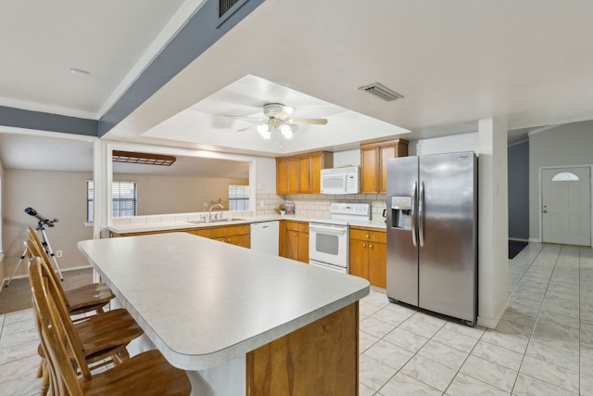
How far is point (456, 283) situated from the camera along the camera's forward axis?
2.81 meters

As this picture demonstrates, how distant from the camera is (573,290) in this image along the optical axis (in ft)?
12.3

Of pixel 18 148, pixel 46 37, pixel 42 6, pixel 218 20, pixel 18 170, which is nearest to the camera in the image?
pixel 218 20

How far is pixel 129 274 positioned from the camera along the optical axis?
1.43 m

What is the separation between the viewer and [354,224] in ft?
12.8

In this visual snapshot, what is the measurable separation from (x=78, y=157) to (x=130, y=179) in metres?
2.08

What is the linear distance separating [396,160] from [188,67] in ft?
8.07

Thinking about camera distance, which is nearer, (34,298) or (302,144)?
(34,298)

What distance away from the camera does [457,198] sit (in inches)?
109

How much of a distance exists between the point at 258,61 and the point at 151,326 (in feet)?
4.27

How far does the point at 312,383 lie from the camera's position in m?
1.08

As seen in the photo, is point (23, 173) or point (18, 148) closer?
point (18, 148)

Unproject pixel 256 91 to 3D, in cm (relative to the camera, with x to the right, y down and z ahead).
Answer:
(-42, -110, 294)

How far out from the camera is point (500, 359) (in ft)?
7.29

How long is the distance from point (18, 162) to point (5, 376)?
3.83 m

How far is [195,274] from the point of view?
1423 mm

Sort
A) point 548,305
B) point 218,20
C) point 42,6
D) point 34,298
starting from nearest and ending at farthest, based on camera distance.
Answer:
point 34,298, point 218,20, point 42,6, point 548,305

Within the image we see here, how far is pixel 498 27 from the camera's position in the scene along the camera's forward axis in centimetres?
125

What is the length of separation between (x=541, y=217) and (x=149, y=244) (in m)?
8.90

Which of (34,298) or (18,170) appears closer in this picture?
(34,298)

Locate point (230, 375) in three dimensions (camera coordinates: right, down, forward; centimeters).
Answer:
(-24, 63, 101)

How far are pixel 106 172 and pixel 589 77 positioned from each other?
4707mm

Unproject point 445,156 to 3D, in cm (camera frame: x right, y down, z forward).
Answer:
(149, -42, 285)
